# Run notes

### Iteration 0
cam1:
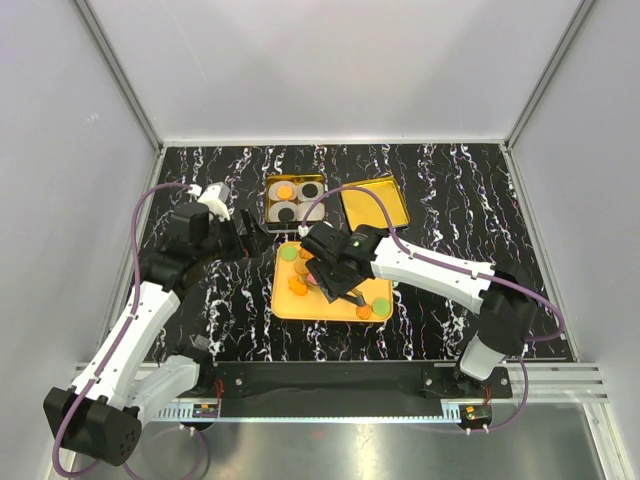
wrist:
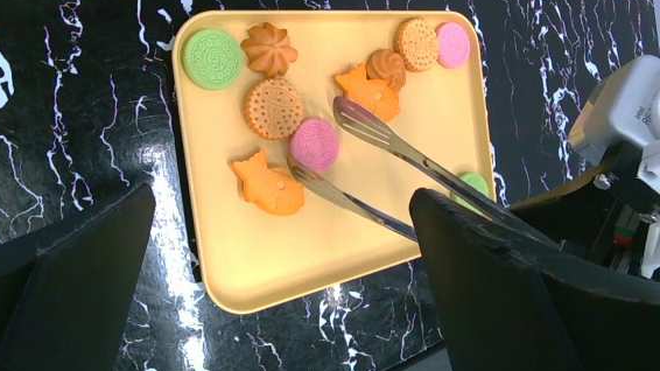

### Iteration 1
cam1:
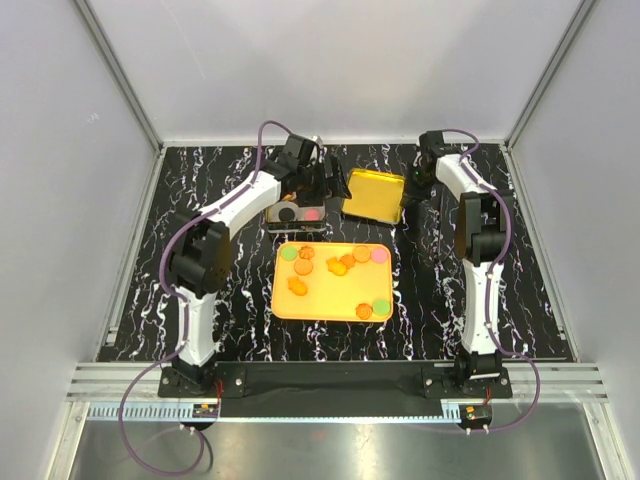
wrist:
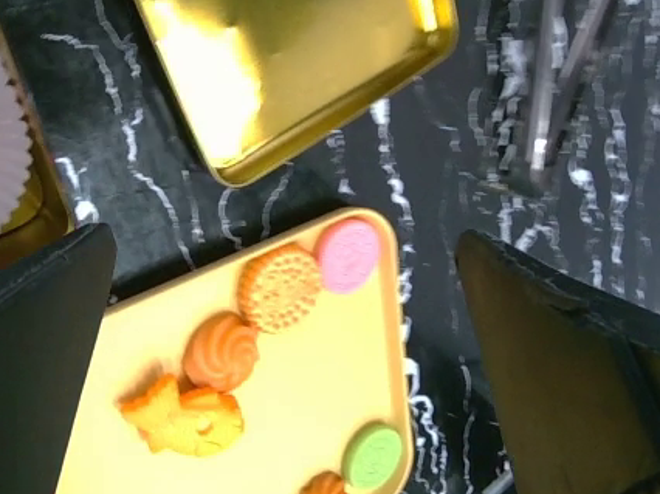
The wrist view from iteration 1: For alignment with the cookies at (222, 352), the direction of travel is left.
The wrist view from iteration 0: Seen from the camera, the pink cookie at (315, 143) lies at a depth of 14 inches.
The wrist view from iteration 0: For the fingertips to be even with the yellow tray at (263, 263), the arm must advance 3 inches.
